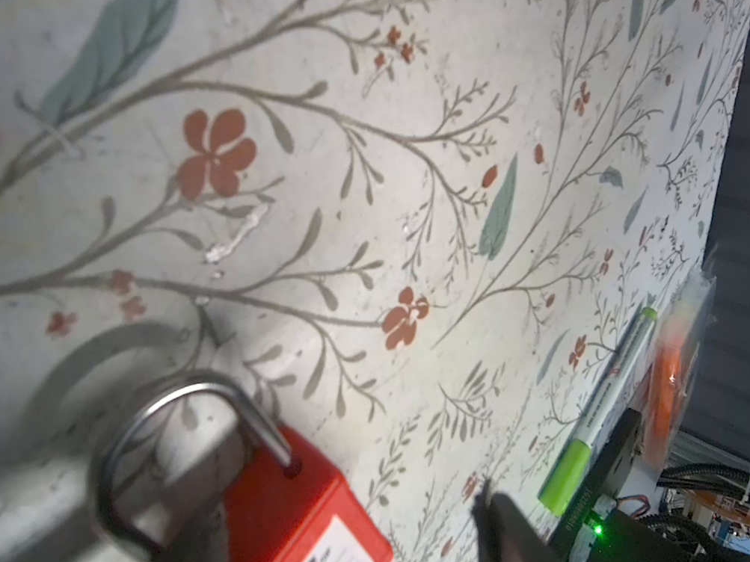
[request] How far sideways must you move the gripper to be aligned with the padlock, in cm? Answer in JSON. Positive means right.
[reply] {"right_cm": -0.8}
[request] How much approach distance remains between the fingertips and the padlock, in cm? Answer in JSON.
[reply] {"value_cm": 0.6}
